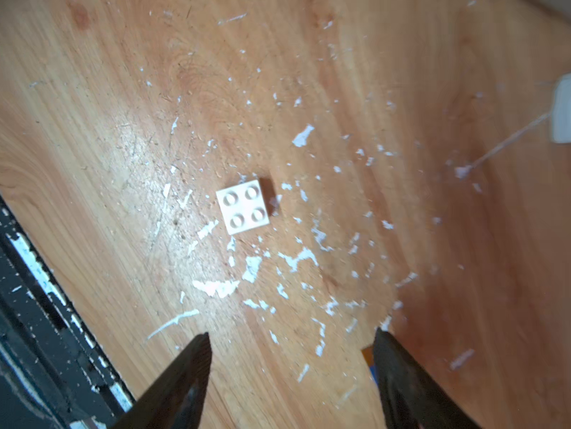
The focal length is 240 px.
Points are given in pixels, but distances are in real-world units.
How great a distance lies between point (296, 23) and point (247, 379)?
284 millimetres

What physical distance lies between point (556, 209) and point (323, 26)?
0.844ft

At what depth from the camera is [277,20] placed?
0.573 feet

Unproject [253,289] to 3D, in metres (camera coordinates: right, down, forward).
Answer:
(-0.028, 0.061, 0.213)

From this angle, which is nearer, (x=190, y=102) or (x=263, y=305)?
(x=190, y=102)

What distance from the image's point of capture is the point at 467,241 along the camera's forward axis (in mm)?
214

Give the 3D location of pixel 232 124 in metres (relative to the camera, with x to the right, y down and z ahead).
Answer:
(-0.041, -0.065, 0.187)

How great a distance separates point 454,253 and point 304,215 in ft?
0.47

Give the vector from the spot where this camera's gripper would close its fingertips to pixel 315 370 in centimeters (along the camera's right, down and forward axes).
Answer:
(2.5, 9.0, 13.4)

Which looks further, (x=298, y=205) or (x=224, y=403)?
(x=224, y=403)

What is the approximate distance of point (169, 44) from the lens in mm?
175

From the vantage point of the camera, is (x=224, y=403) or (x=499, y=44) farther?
(x=224, y=403)

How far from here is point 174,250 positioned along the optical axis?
20.3cm

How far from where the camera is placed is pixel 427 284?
0.22 metres

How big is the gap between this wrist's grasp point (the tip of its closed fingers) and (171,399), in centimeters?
4.5

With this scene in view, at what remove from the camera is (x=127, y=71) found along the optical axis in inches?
6.98

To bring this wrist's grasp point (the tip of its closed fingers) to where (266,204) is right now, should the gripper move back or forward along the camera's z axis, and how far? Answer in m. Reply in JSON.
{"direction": "forward", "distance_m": 0.104}

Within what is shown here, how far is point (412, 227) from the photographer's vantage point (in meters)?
0.21

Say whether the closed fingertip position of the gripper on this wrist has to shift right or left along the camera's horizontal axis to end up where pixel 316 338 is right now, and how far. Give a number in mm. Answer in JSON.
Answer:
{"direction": "right", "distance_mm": 25}

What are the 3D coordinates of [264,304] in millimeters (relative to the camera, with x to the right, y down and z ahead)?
(-18, 74, 216)

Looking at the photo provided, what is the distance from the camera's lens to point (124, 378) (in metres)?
0.22

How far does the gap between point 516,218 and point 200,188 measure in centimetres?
28.1

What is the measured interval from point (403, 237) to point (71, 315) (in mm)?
293

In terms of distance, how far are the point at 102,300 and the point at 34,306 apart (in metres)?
0.06

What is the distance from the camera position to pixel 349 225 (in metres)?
0.21
